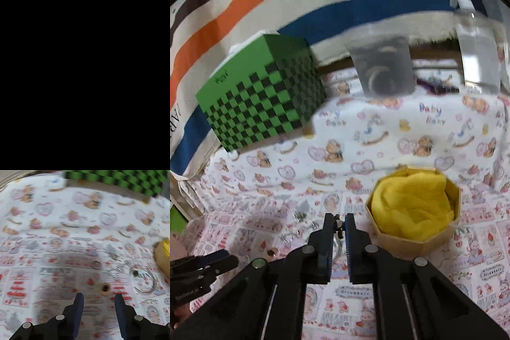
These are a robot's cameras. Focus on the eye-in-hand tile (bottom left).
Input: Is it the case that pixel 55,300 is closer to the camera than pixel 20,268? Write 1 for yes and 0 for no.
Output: 1
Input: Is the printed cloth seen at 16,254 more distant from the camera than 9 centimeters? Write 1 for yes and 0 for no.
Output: 1
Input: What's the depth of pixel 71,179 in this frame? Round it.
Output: 17 centimeters.
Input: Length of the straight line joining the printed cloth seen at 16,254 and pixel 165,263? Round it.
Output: 34 centimeters.
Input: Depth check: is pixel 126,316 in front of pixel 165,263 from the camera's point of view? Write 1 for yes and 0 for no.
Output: 1
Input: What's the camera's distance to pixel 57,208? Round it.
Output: 21 centimeters.
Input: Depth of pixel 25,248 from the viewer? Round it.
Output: 23 centimeters.
